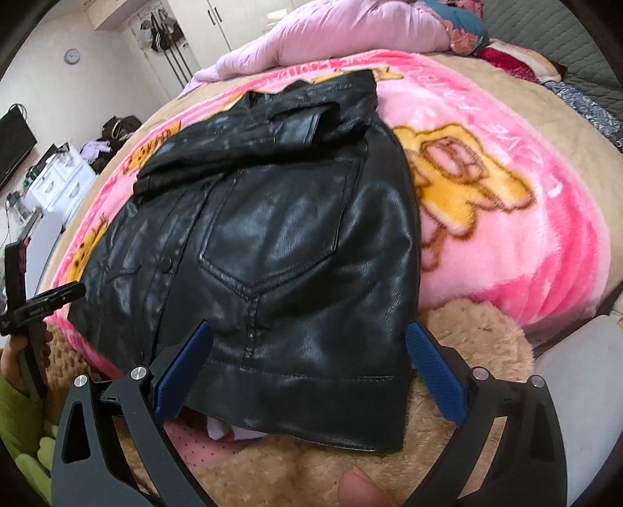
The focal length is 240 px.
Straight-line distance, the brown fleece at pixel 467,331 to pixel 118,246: 40.5 centimeters.
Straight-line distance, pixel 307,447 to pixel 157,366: 11.9 centimeters.
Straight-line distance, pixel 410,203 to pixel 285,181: 12.1 centimeters.
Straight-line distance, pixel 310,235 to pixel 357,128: 15.7 centimeters.
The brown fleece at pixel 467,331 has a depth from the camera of 11.7 centimeters.
